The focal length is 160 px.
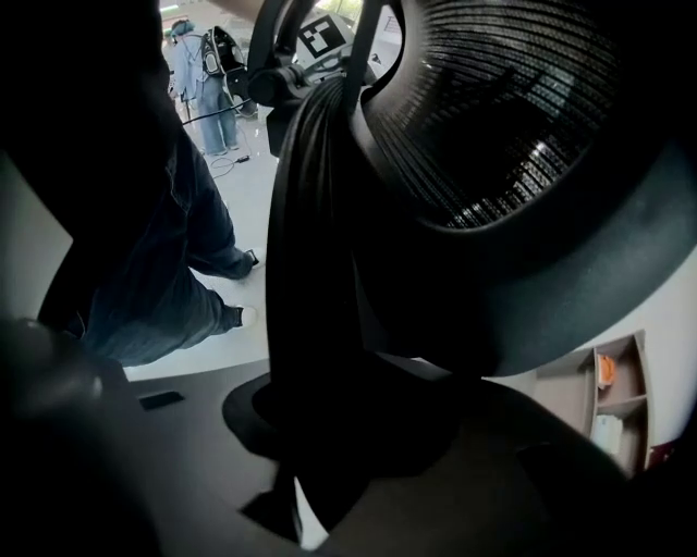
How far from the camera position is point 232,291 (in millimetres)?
971
